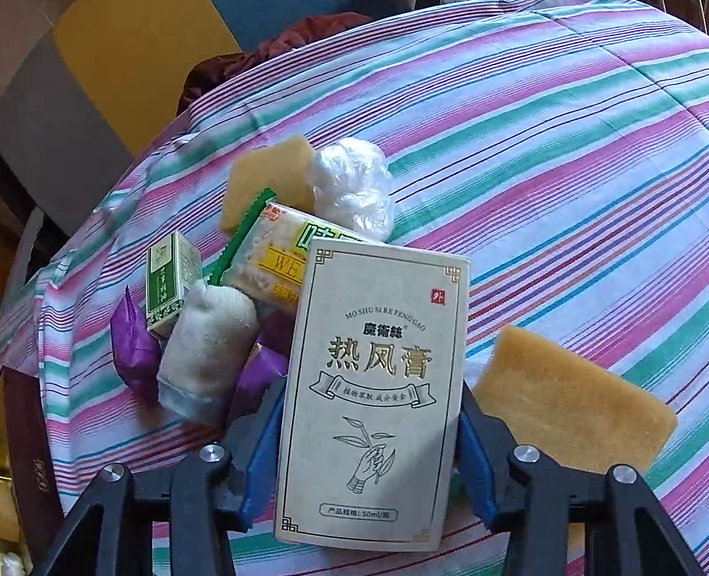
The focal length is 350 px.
1. The yellow snack packet at x=279, y=258 is how far from the crumpled white plastic bag at x=353, y=184, in mm? No need to be exact. Return JSON.
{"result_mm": 55}
2. Need depth of the rolled white cloth at x=207, y=350 from the camera. Give it in mm. No need to be exact. Return JSON.
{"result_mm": 151}
3. How far is the point at x=526, y=421 located from the point at x=306, y=531, in mm? No need to be exact. Return JSON.
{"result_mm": 78}
